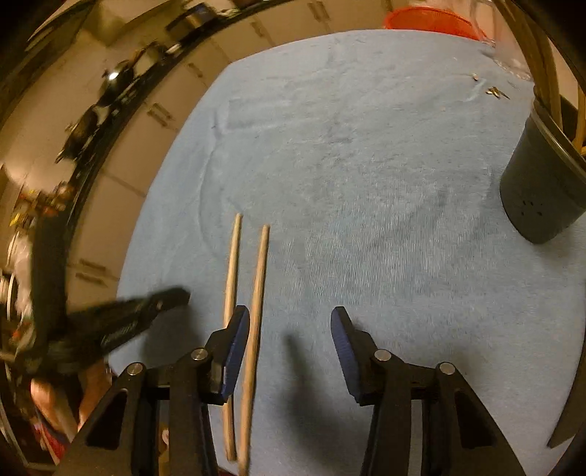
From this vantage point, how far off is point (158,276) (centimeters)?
23.8 cm
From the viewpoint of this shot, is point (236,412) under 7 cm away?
no
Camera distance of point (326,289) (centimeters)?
15.7 cm
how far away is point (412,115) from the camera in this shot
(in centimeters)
16.8 cm
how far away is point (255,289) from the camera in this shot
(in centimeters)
17.5 cm
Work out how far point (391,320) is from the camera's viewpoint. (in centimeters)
13.2 cm
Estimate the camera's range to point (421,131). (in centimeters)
16.0 cm
